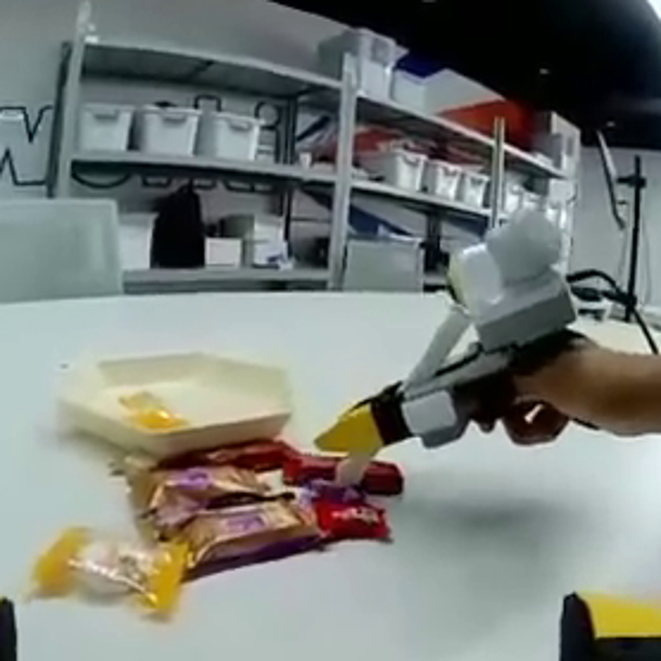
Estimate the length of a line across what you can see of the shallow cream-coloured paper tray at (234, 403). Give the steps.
Physical size ≈ 20.2 cm
Edge pixels: (63, 405), (291, 405)
Size in the image = 291 - 63 = 228 px
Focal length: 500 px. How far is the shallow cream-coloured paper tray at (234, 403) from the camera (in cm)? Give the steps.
Depth = focal length · physical size / size in the image = 500 · 20.2 / 228 = 44.3 cm
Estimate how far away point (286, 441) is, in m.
0.423
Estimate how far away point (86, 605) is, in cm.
21.2
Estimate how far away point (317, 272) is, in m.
2.646
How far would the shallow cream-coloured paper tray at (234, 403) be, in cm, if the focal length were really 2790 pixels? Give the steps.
Depth = focal length · physical size / size in the image = 2790 · 20.2 / 228 = 247.2 cm
